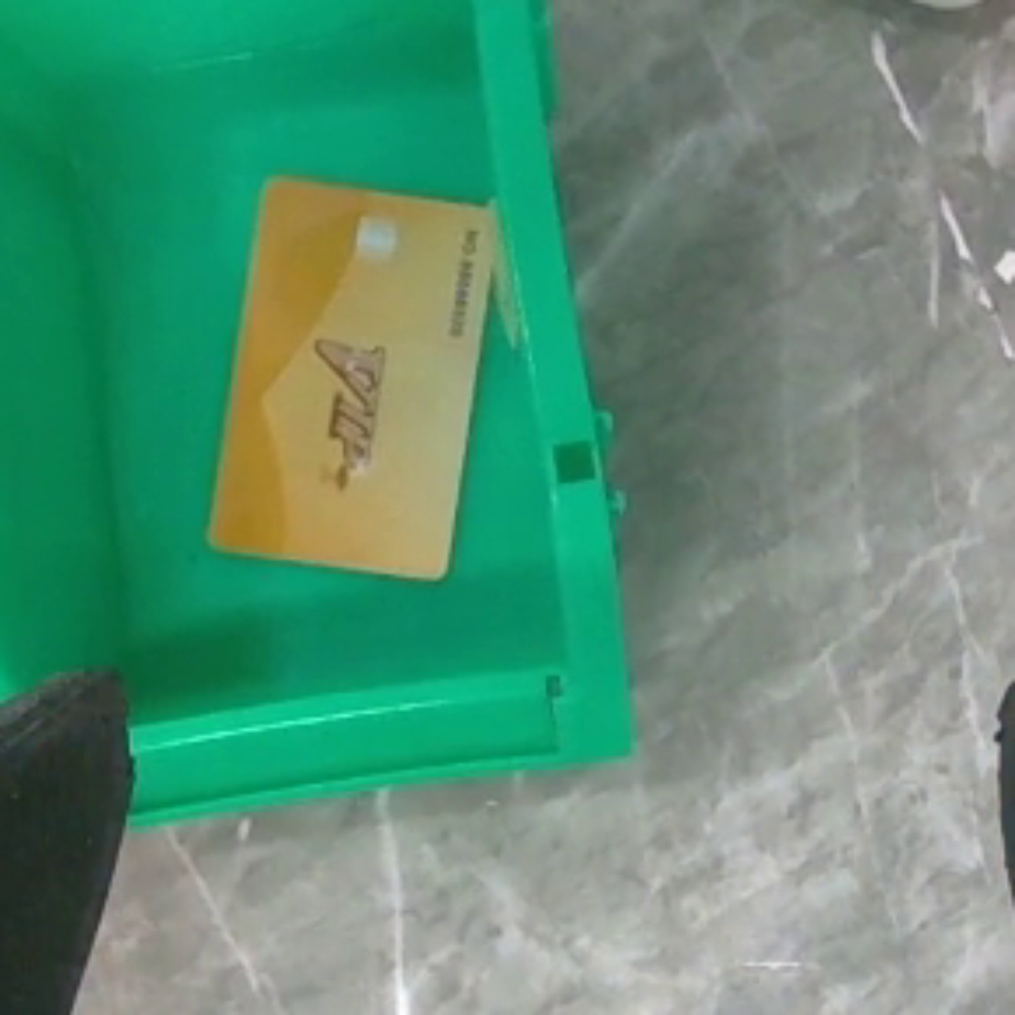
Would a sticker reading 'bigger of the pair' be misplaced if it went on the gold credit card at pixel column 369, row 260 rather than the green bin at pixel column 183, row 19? yes
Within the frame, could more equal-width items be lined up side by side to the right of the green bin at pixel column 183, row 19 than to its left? yes
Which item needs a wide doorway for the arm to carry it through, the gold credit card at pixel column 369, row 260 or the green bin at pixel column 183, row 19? the green bin
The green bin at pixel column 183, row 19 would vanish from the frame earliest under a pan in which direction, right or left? right
